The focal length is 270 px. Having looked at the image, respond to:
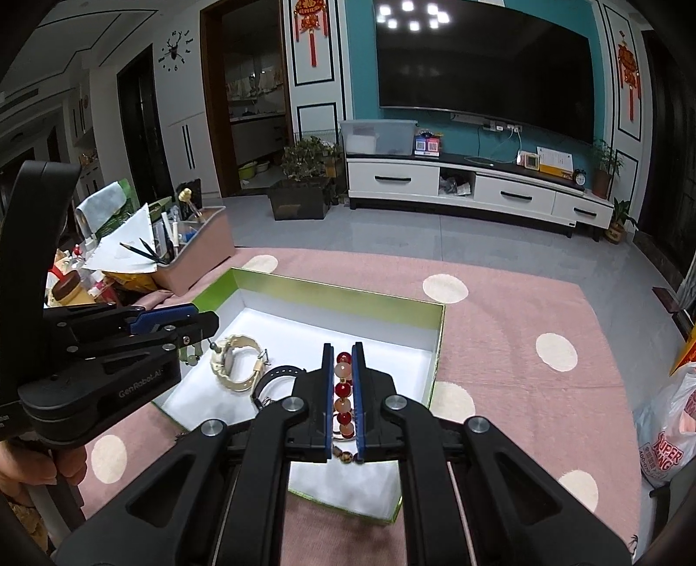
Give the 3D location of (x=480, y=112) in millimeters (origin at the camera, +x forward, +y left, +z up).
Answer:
(1379, -927, 1153)

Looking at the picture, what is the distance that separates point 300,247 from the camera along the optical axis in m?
1.471

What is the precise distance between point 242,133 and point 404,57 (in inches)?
82.48

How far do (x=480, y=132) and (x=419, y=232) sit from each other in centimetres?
93.2

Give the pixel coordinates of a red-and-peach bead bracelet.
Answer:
[342, 394]

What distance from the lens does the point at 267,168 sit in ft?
10.965

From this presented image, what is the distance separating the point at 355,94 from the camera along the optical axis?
160.6 cm

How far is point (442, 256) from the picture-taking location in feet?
4.280

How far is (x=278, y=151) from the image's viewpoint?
3421 mm

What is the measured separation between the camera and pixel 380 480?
183mm

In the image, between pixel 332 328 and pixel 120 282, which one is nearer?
pixel 332 328

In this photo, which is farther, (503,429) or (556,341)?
(556,341)

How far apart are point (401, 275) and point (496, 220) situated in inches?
61.57

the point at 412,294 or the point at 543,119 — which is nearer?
the point at 412,294

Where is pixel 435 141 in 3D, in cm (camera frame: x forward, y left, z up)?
(149.2, -59.0, 91.4)

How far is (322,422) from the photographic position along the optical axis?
70 mm

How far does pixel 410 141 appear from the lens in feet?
4.848

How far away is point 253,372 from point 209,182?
2757 mm
